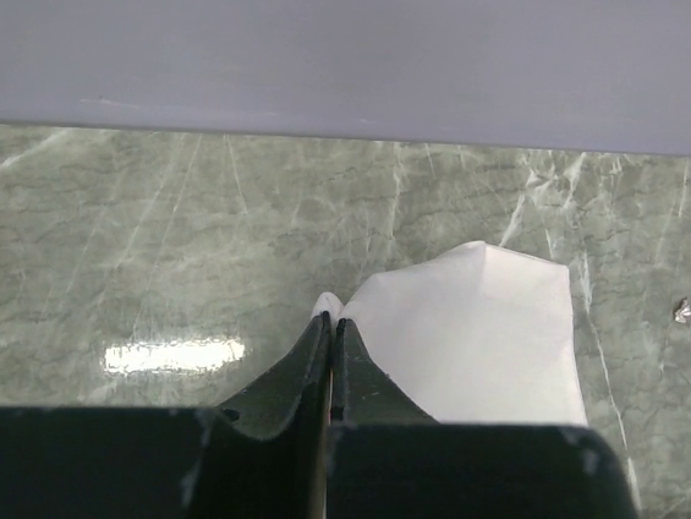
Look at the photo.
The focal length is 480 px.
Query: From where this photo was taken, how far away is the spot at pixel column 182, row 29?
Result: 0.240 m
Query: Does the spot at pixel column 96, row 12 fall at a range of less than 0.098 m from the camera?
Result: No
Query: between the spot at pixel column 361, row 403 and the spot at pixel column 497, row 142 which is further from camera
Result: The spot at pixel column 497, row 142
